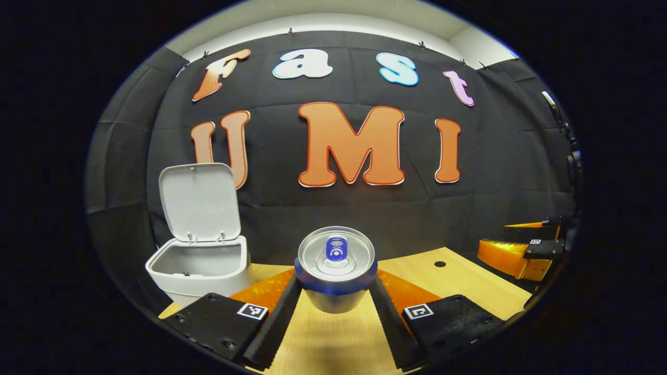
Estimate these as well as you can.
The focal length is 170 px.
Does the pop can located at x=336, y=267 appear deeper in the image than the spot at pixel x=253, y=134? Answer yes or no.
No
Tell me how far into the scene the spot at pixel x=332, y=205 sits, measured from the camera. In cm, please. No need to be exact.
Roughly 60 cm from the viewpoint.
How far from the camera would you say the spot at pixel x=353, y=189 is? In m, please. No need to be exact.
Roughly 0.59 m from the viewpoint.
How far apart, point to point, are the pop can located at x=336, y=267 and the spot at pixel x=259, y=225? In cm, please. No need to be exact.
My estimate is 58 cm.
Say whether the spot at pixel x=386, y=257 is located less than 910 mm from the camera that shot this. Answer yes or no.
Yes
